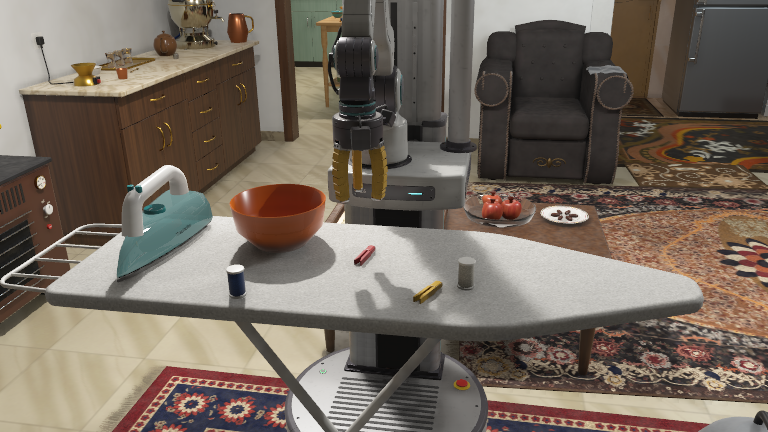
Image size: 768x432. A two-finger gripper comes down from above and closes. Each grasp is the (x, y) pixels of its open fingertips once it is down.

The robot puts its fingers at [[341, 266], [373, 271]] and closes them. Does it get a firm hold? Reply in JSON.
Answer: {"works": false, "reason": "misses"}

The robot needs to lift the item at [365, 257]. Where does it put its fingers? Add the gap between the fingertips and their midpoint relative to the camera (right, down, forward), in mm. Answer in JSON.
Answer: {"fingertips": [[353, 254], [377, 259]], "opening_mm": 52, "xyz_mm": [-35, 77, 1226]}

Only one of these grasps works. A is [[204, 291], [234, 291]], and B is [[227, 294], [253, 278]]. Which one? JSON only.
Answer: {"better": "B", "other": "slips"}

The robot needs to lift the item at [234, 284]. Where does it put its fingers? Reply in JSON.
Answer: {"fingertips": [[222, 287], [251, 283]]}

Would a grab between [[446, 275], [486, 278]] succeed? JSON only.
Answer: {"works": true}

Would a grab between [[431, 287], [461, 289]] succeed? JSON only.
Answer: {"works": false, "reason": "misses"}

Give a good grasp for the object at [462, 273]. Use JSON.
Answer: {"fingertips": [[451, 276], [480, 277]]}

